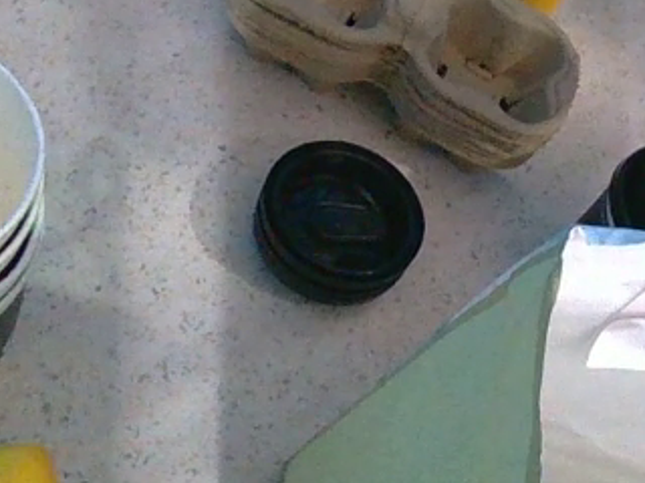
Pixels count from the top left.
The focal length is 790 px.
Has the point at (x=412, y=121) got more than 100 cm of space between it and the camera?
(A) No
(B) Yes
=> A
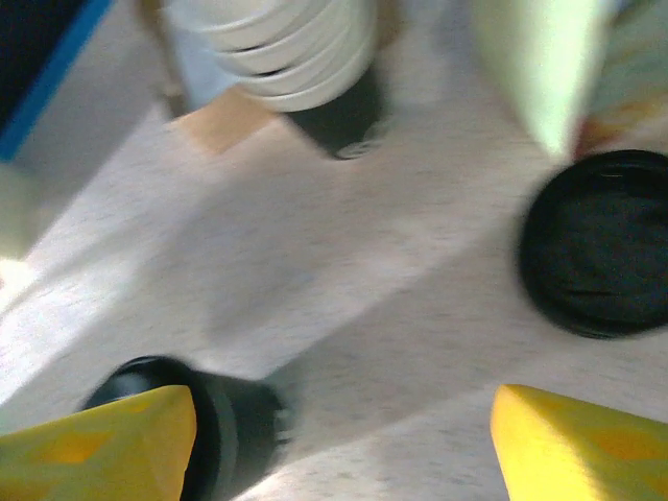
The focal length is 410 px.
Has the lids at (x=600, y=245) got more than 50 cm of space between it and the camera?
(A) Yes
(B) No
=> B
